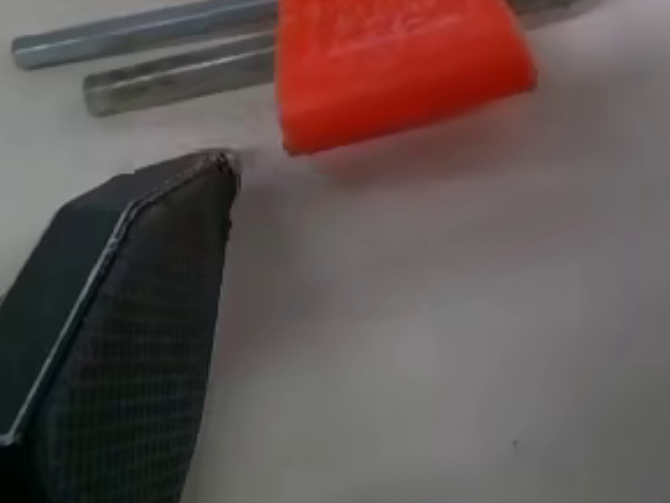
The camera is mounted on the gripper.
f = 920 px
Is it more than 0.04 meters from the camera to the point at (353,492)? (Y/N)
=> Y.
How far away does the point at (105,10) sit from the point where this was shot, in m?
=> ~0.125 meters.
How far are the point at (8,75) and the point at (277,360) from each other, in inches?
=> ~2.1 inches.
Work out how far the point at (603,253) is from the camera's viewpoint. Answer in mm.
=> ~100 millimeters.
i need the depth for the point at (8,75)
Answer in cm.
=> ~12.1 centimeters.
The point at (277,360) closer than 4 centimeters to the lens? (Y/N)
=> N.
